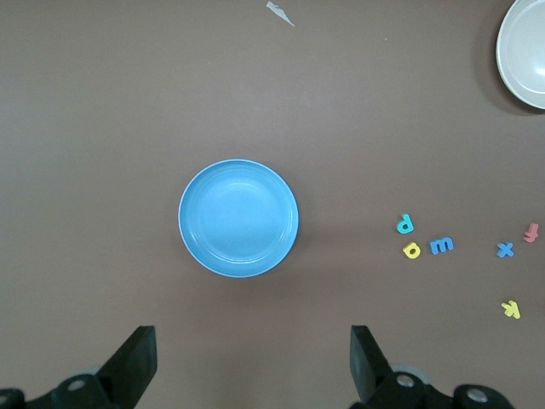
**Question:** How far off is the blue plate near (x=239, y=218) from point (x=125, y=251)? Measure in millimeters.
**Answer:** That's roughly 212 mm.

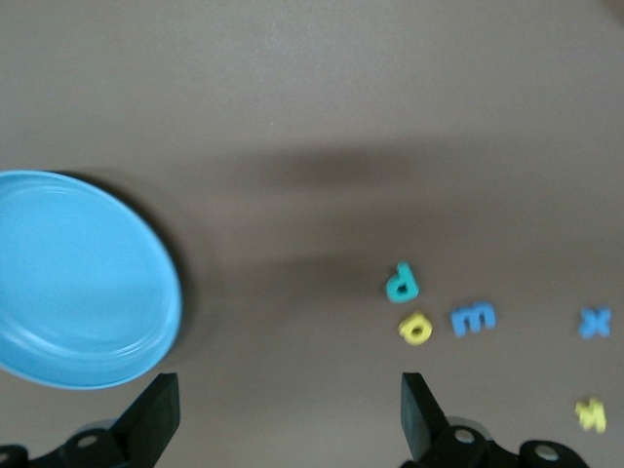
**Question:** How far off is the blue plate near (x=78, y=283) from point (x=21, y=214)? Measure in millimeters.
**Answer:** That's roughly 70 mm.

